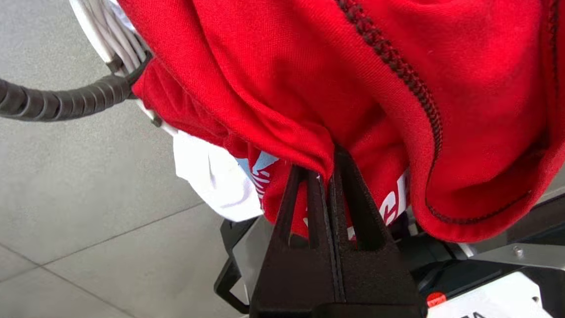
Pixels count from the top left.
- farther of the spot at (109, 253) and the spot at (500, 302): the spot at (109, 253)
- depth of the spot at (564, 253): 0.30 metres
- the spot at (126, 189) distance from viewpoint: 0.65 metres
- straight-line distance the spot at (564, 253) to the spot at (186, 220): 0.68 metres
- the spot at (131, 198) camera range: 0.67 metres
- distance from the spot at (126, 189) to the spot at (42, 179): 0.14 metres
